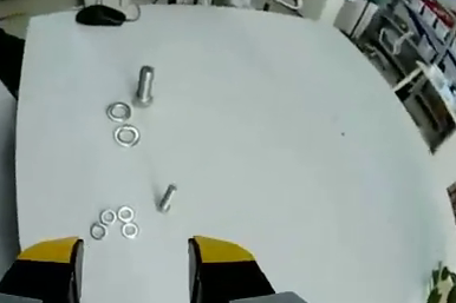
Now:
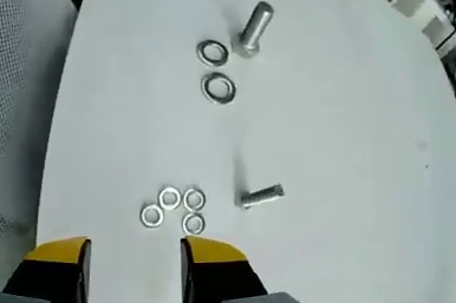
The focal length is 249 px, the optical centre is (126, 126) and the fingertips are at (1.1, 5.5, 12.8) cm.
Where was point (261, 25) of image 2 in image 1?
[147, 83]
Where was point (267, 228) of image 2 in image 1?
[188, 221]
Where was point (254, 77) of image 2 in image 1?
[153, 120]
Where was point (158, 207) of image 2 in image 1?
[102, 224]
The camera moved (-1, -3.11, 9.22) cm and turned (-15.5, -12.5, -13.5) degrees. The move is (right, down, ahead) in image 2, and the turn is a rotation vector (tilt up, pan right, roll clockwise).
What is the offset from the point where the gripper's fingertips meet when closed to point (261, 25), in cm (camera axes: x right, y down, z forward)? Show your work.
Match in image 1: (147, 83)
Lens distortion: too large to triangulate
Estimated depth ≈ 20.3 cm
Right of the camera ≈ 13.3 cm
Down from the camera ≈ -10.0 cm
From the fingertips = (right, down, depth) - fingertips = (13.3, -10.0, 20.3) - (1.1, 5.5, 12.8) = (12.2, -15.5, 7.5) cm
Would the fingertips close on that exact spot? no
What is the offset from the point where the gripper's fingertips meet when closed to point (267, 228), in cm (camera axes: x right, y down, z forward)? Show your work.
Match in image 1: (188, 221)
Lens distortion: too large to triangulate
Estimated depth ≈ 18.0 cm
Right of the camera ≈ 12.4 cm
Down from the camera ≈ 8.9 cm
From the fingertips = (right, down, depth) - fingertips = (12.4, 8.9, 18.0) - (1.1, 5.5, 12.8) = (11.3, 3.4, 5.2) cm
Would the fingertips close on that exact spot? no
